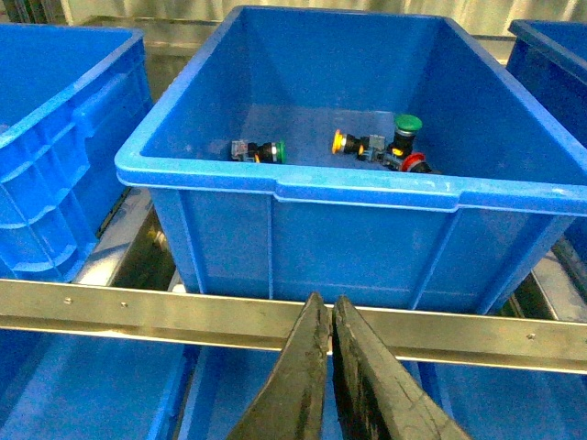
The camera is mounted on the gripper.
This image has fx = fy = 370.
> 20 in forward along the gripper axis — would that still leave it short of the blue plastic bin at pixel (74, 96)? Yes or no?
no
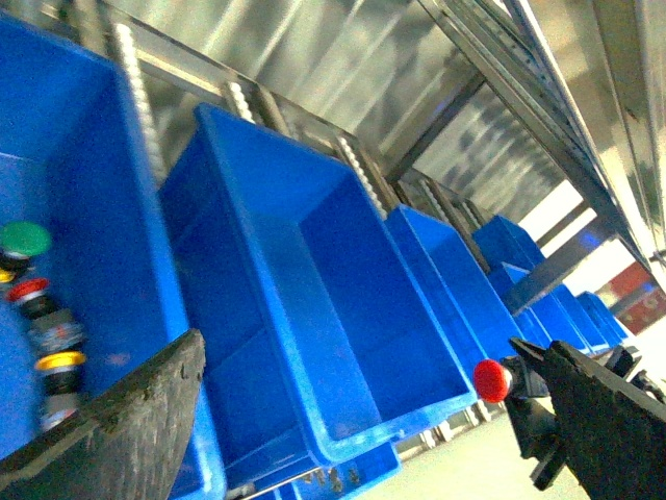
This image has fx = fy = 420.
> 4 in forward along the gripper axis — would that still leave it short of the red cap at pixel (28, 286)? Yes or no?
yes
